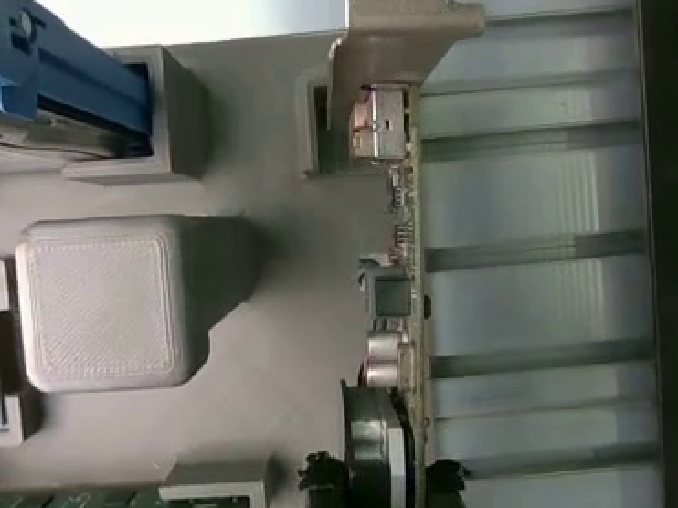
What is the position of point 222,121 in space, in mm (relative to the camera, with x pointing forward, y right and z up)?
(255, -41, 47)

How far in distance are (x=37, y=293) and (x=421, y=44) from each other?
0.255ft

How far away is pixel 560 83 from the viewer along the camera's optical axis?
10.05 inches

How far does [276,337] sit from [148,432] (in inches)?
2.30

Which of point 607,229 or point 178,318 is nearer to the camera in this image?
point 178,318

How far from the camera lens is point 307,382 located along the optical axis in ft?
0.854

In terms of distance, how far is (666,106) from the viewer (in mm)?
241

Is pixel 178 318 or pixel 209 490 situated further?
pixel 209 490

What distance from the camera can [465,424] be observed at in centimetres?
26.5

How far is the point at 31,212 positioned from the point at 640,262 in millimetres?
218

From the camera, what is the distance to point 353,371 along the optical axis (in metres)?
0.260

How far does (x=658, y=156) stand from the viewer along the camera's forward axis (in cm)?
24.2

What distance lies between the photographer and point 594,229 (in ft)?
0.846

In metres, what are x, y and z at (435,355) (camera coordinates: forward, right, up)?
(0.264, 0.036, -0.037)

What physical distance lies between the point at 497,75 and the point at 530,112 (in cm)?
1.7

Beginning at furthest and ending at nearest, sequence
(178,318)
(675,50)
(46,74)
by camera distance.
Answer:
(675,50), (46,74), (178,318)

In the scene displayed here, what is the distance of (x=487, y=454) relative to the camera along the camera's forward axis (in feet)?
0.870

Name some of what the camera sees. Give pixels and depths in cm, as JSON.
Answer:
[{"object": "graphics card", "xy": [393, 306], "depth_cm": 15.6}, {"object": "grey holder", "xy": [223, 479], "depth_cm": 24.3}]
